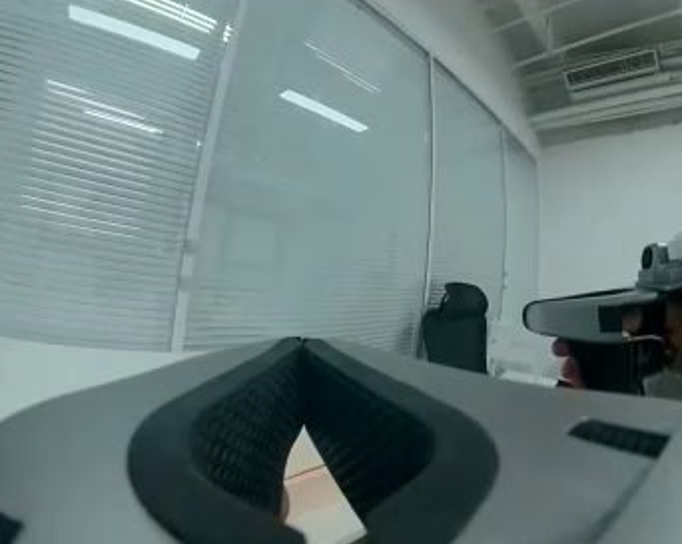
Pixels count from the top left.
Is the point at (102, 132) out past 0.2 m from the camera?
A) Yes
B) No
A) Yes
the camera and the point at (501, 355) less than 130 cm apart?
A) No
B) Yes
A) No
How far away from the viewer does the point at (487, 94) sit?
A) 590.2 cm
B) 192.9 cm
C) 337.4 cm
B) 192.9 cm
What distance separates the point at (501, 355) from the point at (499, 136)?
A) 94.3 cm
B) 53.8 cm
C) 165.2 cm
C) 165.2 cm
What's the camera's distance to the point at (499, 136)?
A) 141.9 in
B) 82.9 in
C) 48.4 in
B) 82.9 in
